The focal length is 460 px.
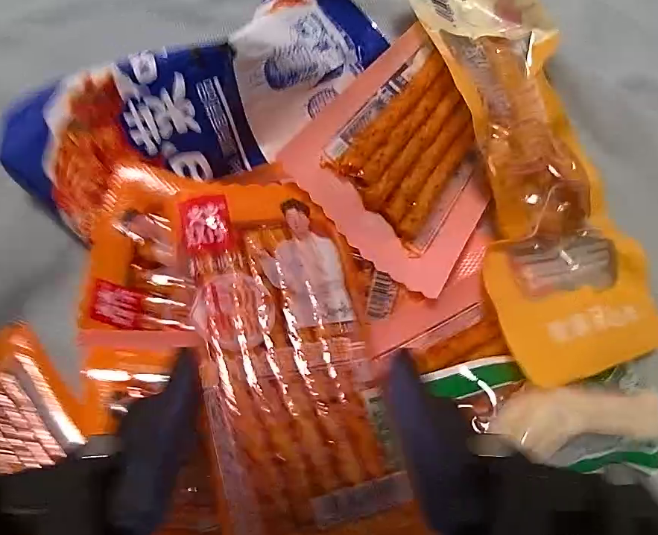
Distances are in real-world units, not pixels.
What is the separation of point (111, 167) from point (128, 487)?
4.59 inches

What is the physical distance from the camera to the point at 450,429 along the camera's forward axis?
0.300 feet

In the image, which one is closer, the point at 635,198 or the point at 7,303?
the point at 7,303

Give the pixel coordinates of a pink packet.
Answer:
(399, 154)

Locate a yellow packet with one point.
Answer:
(540, 199)

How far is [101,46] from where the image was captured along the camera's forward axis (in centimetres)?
23.0

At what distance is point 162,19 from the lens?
0.239 metres

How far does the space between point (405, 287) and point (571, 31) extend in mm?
249

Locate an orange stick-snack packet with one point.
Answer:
[287, 333]

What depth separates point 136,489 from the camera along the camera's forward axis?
75 mm

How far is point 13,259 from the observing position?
17.6 centimetres

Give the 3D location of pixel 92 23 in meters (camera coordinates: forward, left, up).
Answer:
(0.237, 0.150, 0.156)

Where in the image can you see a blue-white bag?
[182,109]

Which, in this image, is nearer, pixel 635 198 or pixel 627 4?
pixel 635 198

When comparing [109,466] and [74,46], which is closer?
[109,466]

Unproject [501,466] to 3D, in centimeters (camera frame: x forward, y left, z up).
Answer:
(7.8, -3.3, -3.8)

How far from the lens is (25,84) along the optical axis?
21.7cm

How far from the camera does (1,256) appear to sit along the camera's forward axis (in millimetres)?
176

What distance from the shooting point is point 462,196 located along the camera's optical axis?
0.572ft

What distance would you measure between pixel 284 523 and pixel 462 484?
0.060 m

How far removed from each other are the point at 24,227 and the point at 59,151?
5.9cm
